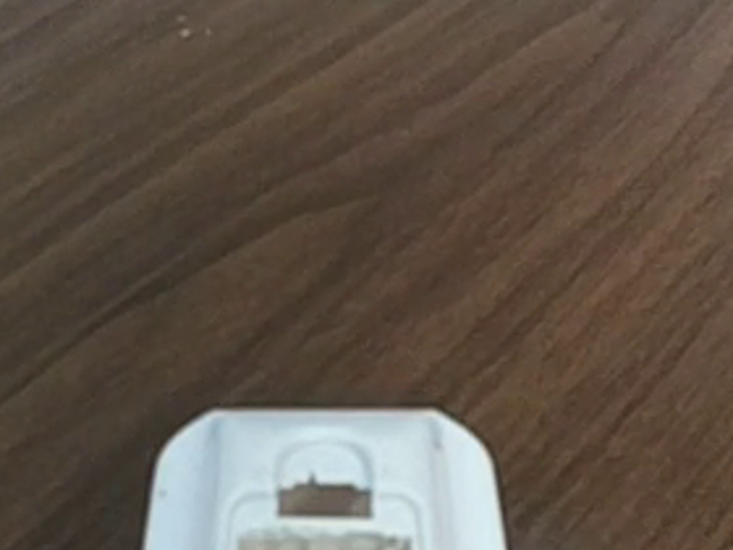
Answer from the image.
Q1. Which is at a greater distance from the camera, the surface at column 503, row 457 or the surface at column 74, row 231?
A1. The surface at column 74, row 231

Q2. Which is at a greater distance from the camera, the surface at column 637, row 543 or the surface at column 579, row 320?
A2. The surface at column 579, row 320

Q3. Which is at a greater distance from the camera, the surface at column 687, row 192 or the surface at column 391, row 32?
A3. The surface at column 391, row 32

